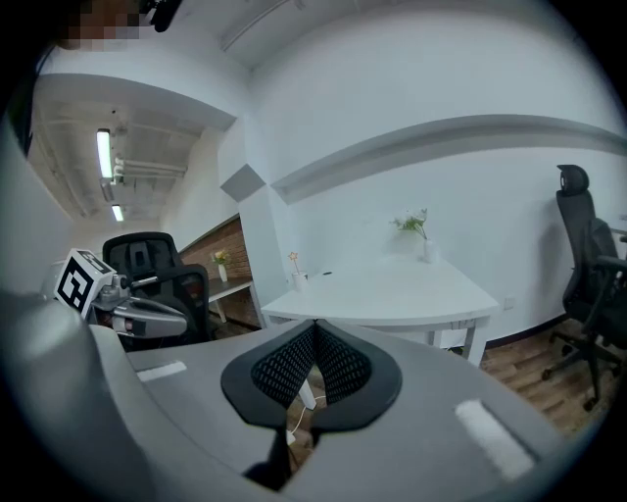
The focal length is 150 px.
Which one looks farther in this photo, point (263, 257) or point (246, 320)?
point (246, 320)

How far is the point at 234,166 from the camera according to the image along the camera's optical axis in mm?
943

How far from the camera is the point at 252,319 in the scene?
66.09 inches

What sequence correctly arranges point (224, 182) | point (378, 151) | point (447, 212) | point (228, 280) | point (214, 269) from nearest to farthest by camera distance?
point (447, 212)
point (378, 151)
point (224, 182)
point (228, 280)
point (214, 269)

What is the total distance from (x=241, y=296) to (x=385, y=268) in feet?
5.62

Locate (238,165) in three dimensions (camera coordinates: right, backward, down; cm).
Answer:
(-55.6, -91.9, -59.5)

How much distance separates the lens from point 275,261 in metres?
1.05

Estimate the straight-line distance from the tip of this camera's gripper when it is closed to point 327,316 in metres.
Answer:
0.36

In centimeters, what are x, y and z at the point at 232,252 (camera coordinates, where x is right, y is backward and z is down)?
(-100.7, -166.2, 6.1)

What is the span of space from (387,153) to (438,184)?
353 mm

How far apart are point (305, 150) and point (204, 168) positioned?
5.697ft

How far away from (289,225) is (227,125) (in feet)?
3.43

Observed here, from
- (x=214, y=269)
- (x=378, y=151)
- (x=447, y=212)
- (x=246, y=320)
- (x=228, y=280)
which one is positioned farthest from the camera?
(x=214, y=269)

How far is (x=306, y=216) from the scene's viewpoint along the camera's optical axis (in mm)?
1090

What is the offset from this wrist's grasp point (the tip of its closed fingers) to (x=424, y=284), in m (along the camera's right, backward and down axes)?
(0.399, -0.346, 0.081)

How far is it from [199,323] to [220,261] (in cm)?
111.5

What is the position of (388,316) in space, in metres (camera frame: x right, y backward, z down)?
(0.193, -0.347, 0.182)

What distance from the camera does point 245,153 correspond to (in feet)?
2.87

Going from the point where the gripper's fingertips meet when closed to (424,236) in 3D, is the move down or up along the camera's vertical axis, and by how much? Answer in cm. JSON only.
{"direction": "up", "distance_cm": 11.0}

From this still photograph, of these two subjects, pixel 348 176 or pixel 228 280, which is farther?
pixel 228 280

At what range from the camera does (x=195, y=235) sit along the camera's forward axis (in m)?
1.95

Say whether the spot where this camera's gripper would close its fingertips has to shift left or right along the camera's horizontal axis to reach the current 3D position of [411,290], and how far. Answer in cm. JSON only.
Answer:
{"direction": "right", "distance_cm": 33.6}

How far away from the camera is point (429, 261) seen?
25.94 inches

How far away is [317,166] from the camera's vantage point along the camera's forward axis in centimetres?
90.4

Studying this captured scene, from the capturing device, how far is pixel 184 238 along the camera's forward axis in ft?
7.51

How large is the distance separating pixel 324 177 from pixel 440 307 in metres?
0.97

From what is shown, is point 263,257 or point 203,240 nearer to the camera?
point 263,257
